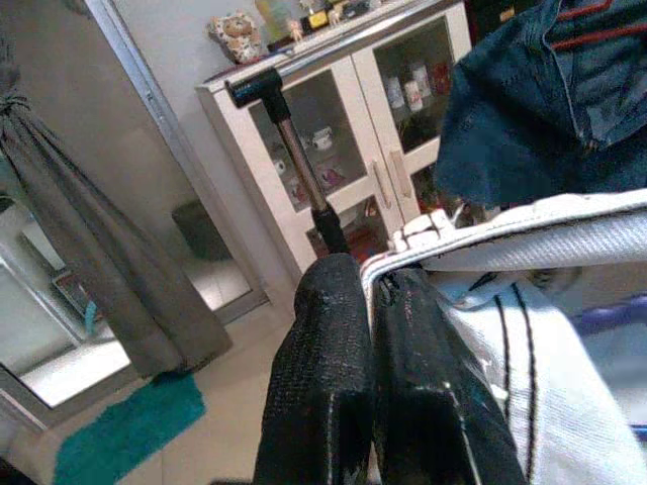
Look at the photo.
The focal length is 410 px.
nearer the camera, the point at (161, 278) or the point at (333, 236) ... point at (333, 236)
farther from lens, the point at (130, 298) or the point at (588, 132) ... point at (130, 298)
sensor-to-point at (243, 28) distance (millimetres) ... 1117
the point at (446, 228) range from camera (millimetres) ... 92
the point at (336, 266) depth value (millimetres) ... 84
